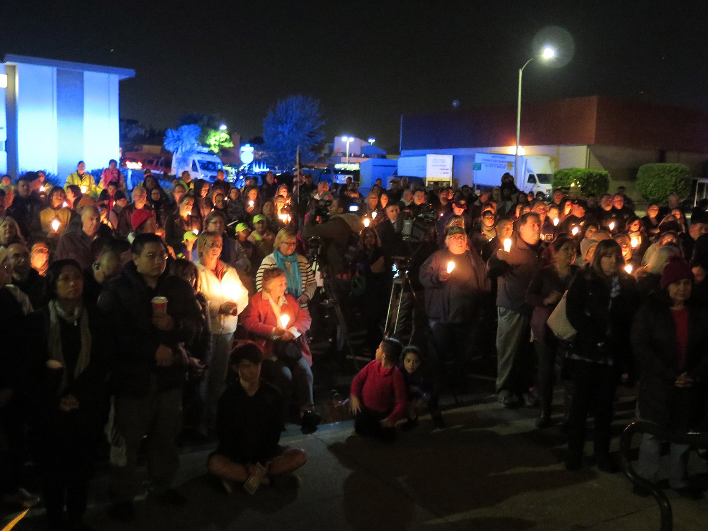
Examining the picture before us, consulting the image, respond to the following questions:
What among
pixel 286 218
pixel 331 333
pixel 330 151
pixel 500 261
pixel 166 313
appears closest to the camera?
pixel 166 313

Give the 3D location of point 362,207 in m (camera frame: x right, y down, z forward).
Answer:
(0.15, -1.05, 12.31)

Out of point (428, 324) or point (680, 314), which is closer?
point (680, 314)

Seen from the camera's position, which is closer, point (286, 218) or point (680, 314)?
point (680, 314)

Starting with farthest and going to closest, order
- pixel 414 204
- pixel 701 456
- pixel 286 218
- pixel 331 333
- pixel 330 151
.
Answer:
pixel 330 151 → pixel 414 204 → pixel 286 218 → pixel 331 333 → pixel 701 456

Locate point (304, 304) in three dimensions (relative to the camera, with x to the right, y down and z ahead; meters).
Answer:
(-0.48, 0.38, 6.58)

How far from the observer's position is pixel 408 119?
53463 mm

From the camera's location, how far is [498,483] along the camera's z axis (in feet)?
16.6

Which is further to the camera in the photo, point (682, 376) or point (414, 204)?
point (414, 204)

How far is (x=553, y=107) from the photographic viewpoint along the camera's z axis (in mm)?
41587

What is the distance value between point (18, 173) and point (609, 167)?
31.6m

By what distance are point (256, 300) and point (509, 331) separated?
2624 mm

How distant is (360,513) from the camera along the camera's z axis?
4.53 m

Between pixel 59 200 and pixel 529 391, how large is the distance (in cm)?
757

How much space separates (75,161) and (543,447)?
31.3 metres

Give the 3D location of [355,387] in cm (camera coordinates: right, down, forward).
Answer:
(1, 108, 599)

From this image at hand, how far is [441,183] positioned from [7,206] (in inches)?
854

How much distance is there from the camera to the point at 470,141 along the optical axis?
4792 cm

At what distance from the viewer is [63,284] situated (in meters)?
4.02

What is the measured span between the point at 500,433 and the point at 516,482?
1012 millimetres

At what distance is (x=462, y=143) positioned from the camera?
1910 inches

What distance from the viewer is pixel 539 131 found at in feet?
139

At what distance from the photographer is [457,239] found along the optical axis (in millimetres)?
7076
